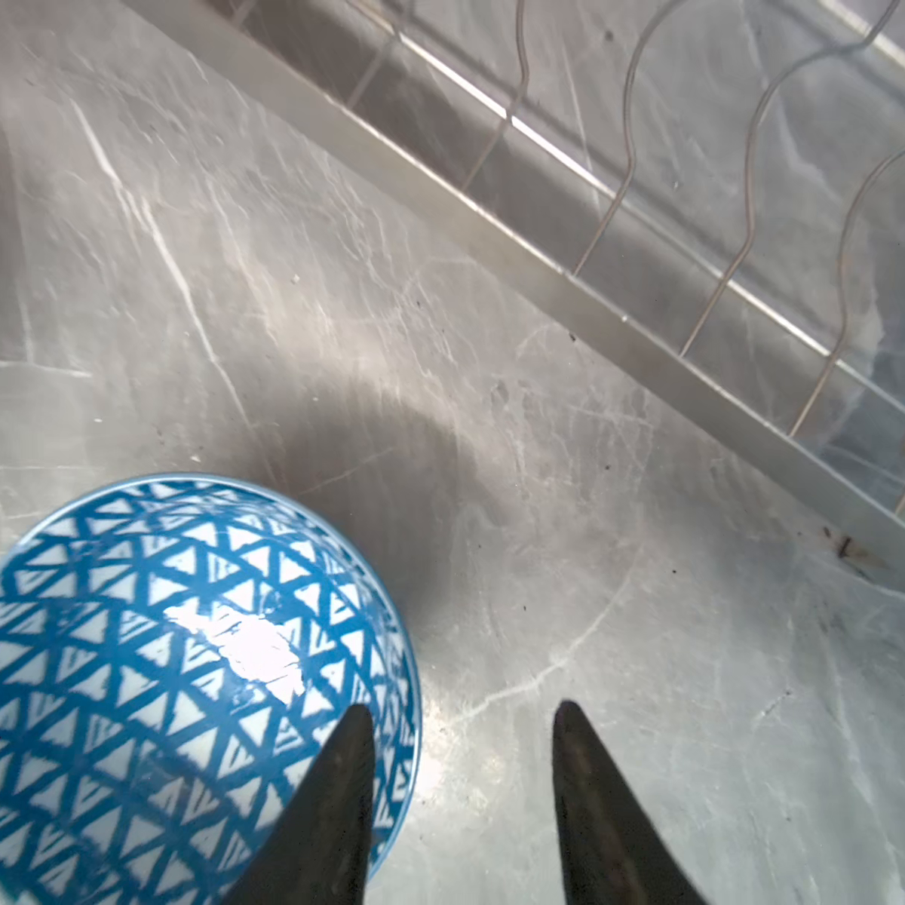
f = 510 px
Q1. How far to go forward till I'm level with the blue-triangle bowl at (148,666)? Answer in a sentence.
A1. In the pointing direction, the distance still to close between the jaws and the blue-triangle bowl at (148,666) is 4.3 cm.

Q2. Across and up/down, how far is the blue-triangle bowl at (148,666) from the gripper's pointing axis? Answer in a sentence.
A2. The gripper should go 9.4 cm to the left and 3.4 cm down.

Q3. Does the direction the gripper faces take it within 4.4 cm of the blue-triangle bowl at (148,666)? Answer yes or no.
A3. no

